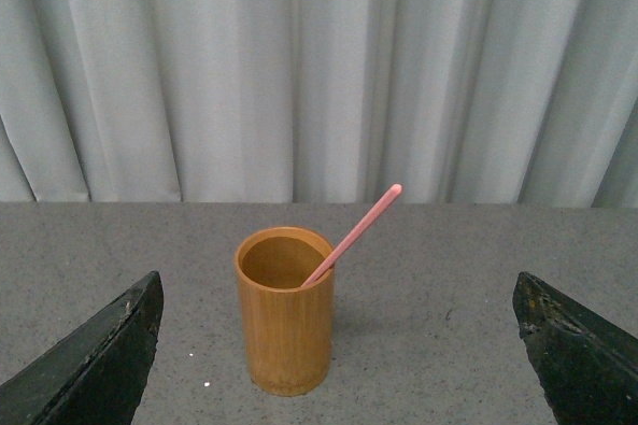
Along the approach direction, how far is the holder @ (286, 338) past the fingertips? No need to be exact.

Something like 16 centimeters.

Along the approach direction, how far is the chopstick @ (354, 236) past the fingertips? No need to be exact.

Something like 17 centimeters.

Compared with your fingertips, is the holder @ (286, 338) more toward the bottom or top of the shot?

The holder @ (286, 338) is closer to the bottom edge than the fingertips.

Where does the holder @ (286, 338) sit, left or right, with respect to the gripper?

Hmm, left.

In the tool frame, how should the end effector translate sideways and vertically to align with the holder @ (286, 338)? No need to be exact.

To center the holder @ (286, 338) on the tool axis, the gripper moves 1 centimeter left and 20 centimeters down.

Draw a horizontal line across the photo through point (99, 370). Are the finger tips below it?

No.

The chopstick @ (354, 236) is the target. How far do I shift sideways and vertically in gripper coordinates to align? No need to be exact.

Move the gripper 3 centimeters right and 11 centimeters down.

